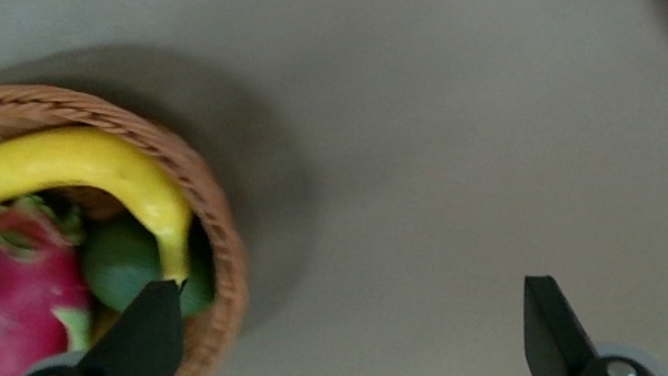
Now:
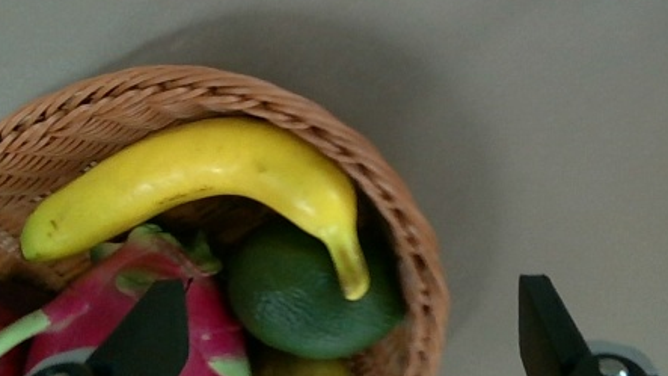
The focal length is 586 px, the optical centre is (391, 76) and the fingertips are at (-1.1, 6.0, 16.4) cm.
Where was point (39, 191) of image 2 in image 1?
out of view
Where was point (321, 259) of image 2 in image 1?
[156, 250]
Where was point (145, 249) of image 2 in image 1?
[24, 216]
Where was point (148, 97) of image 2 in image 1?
[45, 109]
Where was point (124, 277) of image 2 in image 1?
[2, 236]
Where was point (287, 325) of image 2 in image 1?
[119, 293]
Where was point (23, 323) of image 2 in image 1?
out of view
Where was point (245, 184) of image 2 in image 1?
[109, 184]
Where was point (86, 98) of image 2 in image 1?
out of view
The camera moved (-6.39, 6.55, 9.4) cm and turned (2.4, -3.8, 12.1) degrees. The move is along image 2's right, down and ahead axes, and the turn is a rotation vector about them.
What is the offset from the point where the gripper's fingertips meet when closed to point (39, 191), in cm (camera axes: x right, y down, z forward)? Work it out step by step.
Same point in image 1: out of view, so can't triangulate
Depth ≈ 31.9 cm
Right of the camera ≈ -19.4 cm
Down from the camera ≈ 6.3 cm
From the fingertips = (right, down, depth) - fingertips = (-19.4, 6.3, 31.9) - (-1.1, 6.0, 16.4) = (-18.3, 0.3, 15.5) cm
Between the fingers? no
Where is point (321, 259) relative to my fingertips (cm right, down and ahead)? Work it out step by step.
Same point in image 1: (156, 250)
Lens distortion: small
Without the rotation = (156, 250) rotated by (-2.4, 3.8, -12.1) degrees = (240, 314)
Parallax in x = 240 - 321 = -81 px
Pixels from centre = 240 - 391 = -151 px
Depth = (focal length × move right - pixels from centre × move ahead) / parallax = (586 × (-6.39) - (-151) × 9.4) / (-81) = (-3744.54 - (-1419.4)) / (-81) = -2325.14 / (-81) = 28.7 cm
Right of the camera = (x - centre x) × depth / focal length = (321 - 391) × 28.7 / 586 = -3.4 cm
Down from the camera = (y - centre y) × depth / focal length = (259 - 76) × 28.7 / 586 = 9.0 cm
From the fingertips = (right, down, depth) - fingertips = (-3.4, 9.0, 28.7) - (-1.1, 6.0, 16.4) = (-2.3, 3.0, 12.3) cm
Between the fingers? no
